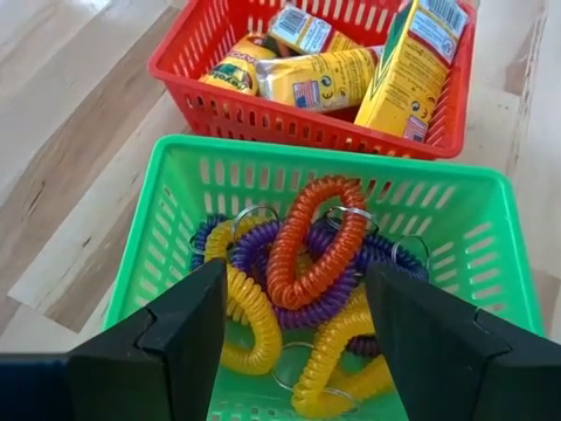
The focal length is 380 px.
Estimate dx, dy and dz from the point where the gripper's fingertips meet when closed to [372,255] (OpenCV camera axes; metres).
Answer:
(0.036, 0.000, 0.059)

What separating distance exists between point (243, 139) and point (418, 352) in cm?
16.2

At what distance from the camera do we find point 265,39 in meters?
0.226

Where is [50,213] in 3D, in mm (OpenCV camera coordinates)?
(-127, 2, 201)

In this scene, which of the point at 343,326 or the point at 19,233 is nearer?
the point at 343,326

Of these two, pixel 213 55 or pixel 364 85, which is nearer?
pixel 364 85

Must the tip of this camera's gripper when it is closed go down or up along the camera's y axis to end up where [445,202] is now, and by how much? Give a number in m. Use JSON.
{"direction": "up", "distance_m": 0.023}

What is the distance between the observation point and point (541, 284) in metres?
0.206

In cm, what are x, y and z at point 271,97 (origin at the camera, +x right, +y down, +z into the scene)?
(-0.5, -5.8, 19.6)

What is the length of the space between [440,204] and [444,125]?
0.127 feet

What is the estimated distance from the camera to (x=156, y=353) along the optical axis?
0.058 m

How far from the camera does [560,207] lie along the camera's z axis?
230 mm

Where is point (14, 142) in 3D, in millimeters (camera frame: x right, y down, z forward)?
(-162, -42, 220)

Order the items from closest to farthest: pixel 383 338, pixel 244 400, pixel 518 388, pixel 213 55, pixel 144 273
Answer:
pixel 518 388
pixel 383 338
pixel 144 273
pixel 244 400
pixel 213 55

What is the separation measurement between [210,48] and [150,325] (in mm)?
204

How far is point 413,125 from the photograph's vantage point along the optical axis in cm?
19.9

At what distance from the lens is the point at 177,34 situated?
0.195 meters

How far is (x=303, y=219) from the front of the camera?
160 mm

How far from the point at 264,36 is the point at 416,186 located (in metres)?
0.144

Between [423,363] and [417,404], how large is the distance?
0.034 ft

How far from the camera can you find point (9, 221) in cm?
19.7

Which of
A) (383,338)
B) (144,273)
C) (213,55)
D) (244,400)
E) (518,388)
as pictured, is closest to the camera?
(518,388)

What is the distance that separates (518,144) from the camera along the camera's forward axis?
0.250m

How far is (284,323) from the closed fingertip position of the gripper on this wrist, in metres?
0.049

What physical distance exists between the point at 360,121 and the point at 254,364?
126mm

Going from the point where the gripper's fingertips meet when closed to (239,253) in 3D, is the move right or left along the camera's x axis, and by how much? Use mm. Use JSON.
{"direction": "left", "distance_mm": 23}

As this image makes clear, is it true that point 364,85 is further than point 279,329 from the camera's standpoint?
Yes
